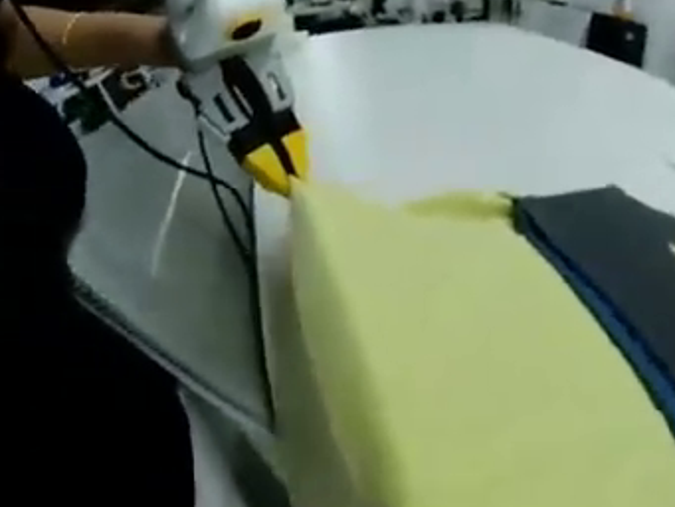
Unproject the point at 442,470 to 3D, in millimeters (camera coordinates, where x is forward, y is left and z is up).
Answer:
(184, -51, -107)

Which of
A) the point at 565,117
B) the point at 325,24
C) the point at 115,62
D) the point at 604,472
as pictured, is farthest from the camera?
the point at 325,24

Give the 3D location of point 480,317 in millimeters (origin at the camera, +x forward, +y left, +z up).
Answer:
(266, -94, -41)

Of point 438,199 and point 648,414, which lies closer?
point 648,414

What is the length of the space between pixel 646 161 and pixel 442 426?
514 mm

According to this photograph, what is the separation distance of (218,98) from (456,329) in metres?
0.24

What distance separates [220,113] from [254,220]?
6.31 inches

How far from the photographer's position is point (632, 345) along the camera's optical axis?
0.756 feet

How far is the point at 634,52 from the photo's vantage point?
209.1 cm

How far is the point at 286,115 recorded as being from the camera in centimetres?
32.5

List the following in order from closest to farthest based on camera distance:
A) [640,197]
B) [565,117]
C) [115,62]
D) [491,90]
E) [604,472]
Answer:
[604,472], [115,62], [640,197], [565,117], [491,90]

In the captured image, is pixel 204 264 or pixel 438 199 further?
pixel 438 199

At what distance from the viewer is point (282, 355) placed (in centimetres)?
28.0

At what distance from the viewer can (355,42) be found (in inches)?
55.30

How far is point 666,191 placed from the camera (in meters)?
0.40

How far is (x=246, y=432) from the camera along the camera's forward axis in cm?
25.1

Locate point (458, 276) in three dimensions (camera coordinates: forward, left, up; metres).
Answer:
(0.300, -0.088, -0.016)

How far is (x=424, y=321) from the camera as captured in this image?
26.5cm

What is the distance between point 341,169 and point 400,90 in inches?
14.08

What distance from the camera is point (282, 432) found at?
234 millimetres

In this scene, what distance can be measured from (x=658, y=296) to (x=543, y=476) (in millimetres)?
192

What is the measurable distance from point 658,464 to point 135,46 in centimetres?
48.0
